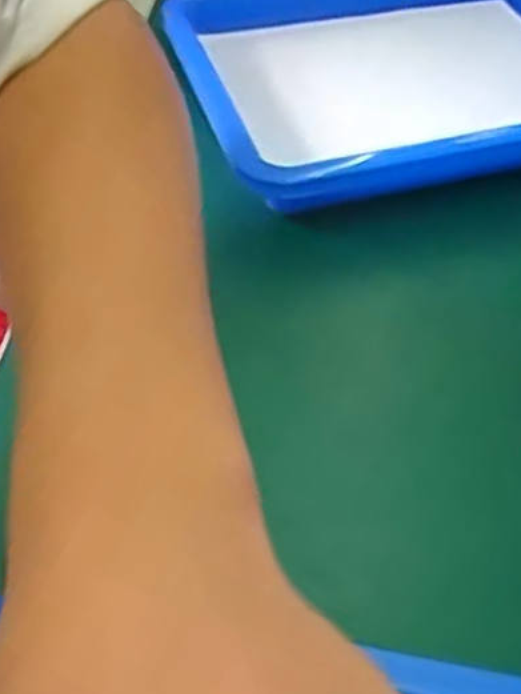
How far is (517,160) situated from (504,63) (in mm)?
116

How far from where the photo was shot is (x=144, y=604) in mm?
157

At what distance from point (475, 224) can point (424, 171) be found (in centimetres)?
3.4

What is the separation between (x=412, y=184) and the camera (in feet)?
1.309

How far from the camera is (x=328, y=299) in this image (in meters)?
0.417

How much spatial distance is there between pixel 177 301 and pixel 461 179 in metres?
0.208

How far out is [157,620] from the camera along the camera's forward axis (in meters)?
0.155

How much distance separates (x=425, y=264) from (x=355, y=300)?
3.6 centimetres

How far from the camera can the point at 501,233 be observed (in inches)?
15.77

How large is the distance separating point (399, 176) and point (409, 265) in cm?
4.1

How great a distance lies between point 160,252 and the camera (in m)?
0.249

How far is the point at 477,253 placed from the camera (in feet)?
1.309

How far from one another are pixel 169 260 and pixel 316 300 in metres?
0.177

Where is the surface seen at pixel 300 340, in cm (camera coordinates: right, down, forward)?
(1.9, -0.3, 42.9)

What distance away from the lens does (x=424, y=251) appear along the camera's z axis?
15.71 inches

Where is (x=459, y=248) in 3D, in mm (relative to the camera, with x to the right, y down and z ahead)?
(87, -44, 399)

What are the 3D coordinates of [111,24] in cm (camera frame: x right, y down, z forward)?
(-4.8, -10.5, 29.3)

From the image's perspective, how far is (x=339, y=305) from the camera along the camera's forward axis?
419mm
